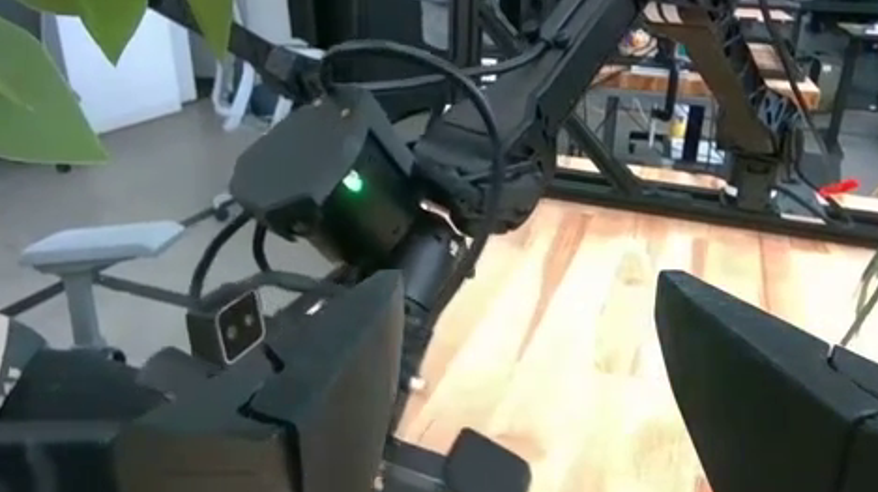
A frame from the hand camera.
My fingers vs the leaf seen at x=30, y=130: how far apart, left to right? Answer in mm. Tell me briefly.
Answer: I'd say 78mm to the left.
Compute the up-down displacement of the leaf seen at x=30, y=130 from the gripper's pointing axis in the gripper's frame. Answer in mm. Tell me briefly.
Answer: I'd say 34mm up.
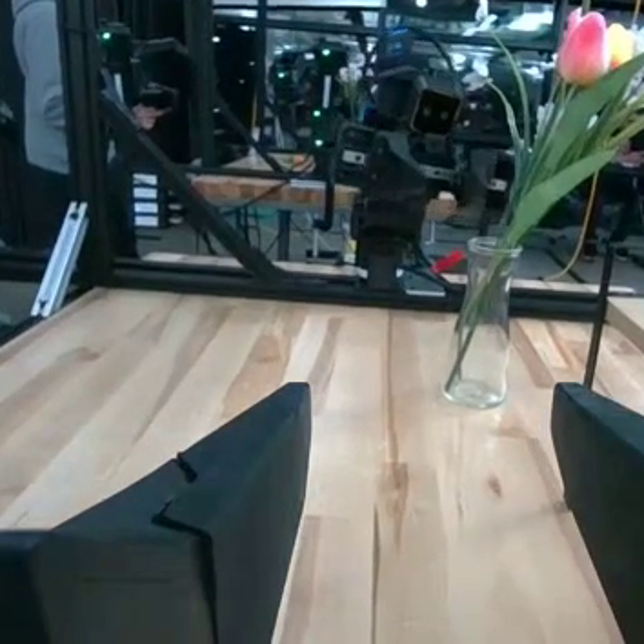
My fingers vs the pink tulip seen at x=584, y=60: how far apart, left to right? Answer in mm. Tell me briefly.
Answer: I'd say 115mm to the right.
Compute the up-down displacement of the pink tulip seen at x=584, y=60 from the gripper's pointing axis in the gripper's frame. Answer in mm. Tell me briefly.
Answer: I'd say 73mm up.
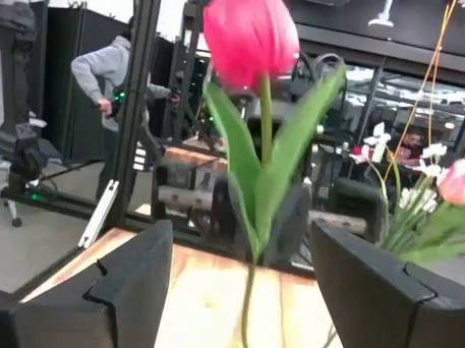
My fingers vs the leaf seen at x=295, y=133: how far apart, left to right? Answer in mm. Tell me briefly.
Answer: I'd say 26mm to the right.
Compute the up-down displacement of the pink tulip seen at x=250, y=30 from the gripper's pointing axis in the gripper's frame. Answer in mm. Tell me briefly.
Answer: I'd say 65mm up.
